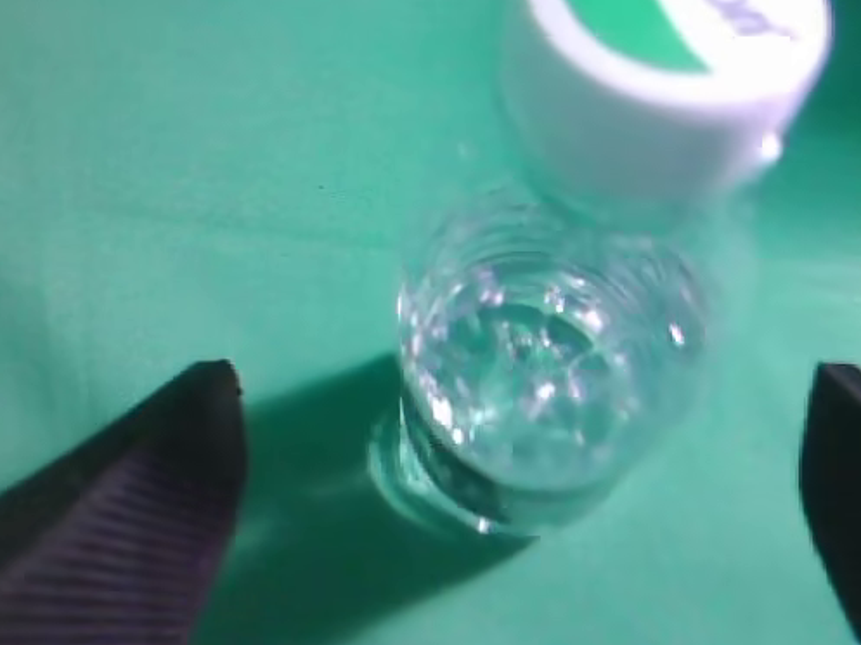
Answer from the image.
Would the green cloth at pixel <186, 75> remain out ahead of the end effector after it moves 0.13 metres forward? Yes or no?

Yes

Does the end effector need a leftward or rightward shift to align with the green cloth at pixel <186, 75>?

Left

